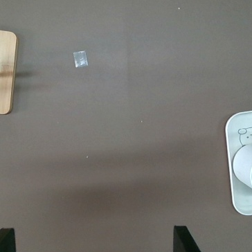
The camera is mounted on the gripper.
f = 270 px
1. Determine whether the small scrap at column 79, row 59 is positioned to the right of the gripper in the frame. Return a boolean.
False
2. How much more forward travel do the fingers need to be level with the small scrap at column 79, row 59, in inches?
14.9 inches.
